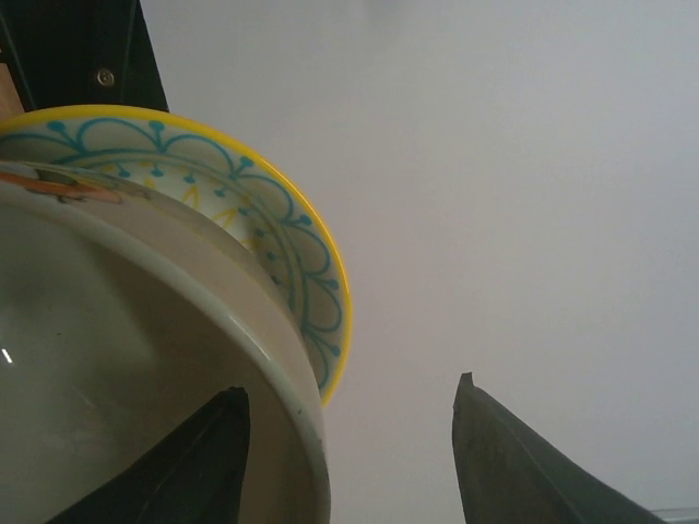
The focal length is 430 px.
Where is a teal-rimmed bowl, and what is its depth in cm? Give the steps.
Pixel: (273, 207)
Edge pixels: (63, 107), (351, 323)
Size in the image = sqrt((351 - 63)^2 + (323 - 107)^2) = 360 px
True size ≈ 10.3 cm
Depth = focal length * true size / size in the image = 430 * 10.3 / 360 = 12.3 cm
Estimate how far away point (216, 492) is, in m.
0.08
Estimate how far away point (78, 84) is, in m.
0.15
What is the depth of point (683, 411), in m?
0.38
